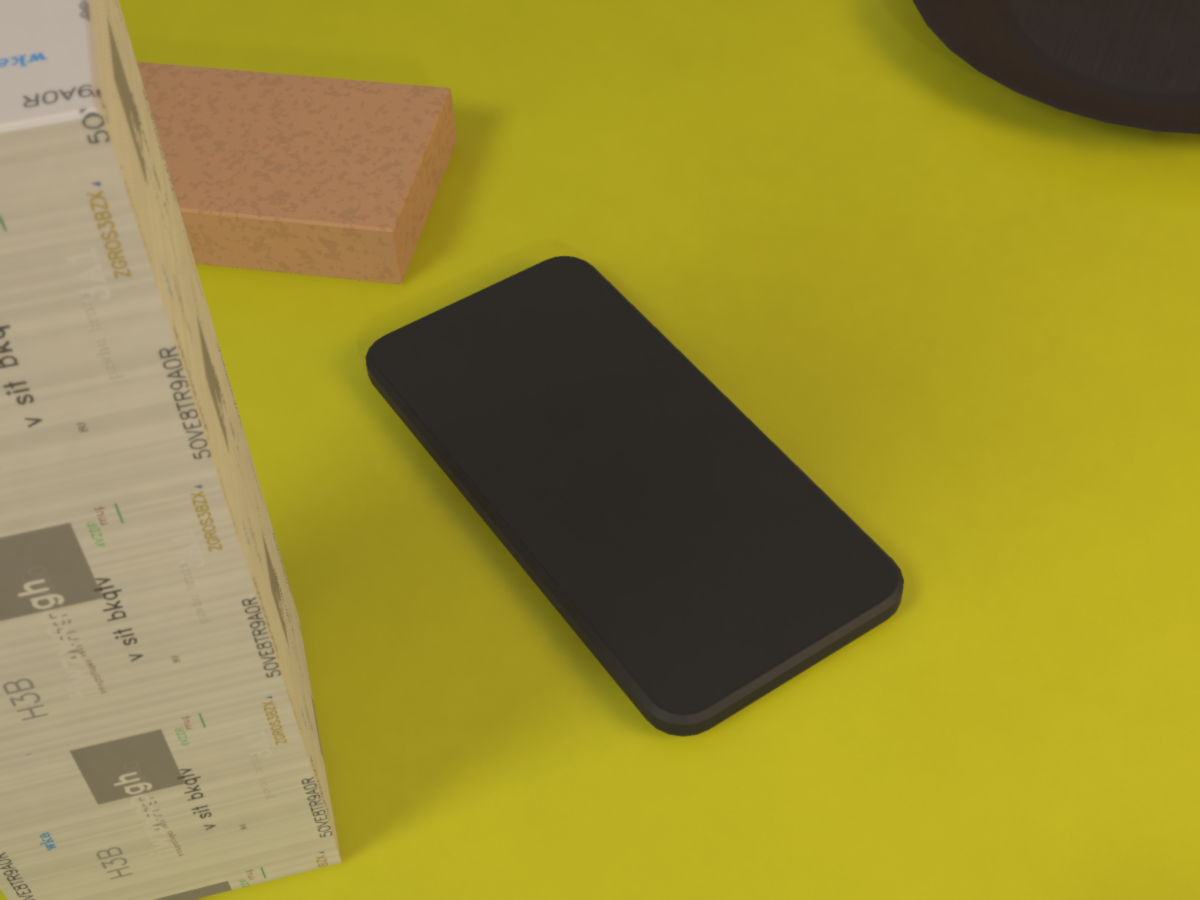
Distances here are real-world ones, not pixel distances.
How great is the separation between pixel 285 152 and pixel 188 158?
2.9 centimetres

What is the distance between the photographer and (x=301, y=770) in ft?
1.053

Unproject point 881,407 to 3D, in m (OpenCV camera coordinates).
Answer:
(0.077, -0.012, 0.437)

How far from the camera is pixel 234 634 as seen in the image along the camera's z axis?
284mm

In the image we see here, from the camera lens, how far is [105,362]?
0.759ft

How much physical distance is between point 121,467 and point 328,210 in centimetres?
23.0

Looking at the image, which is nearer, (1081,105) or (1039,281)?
(1039,281)

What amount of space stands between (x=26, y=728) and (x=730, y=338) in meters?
0.234

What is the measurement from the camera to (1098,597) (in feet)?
1.289

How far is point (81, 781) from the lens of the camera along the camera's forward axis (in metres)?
0.304

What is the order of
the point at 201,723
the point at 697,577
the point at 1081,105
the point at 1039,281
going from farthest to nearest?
the point at 1081,105, the point at 1039,281, the point at 697,577, the point at 201,723

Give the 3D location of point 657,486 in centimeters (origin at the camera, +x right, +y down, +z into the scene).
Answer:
(1.5, 0.9, 41.0)

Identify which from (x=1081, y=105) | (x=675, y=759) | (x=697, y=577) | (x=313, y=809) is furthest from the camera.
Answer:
(x=1081, y=105)

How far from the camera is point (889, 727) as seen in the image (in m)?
0.370

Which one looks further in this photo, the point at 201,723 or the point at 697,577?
the point at 697,577

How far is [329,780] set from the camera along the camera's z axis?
36.6 cm

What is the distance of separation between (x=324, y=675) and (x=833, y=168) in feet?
0.767

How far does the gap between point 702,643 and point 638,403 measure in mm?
79

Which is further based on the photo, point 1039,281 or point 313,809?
point 1039,281

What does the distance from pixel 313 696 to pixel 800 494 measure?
131mm

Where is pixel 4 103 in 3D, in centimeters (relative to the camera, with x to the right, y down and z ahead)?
(-7.5, -4.4, 20.3)

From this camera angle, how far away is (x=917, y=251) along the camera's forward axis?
47.9cm

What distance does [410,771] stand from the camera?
0.367 metres
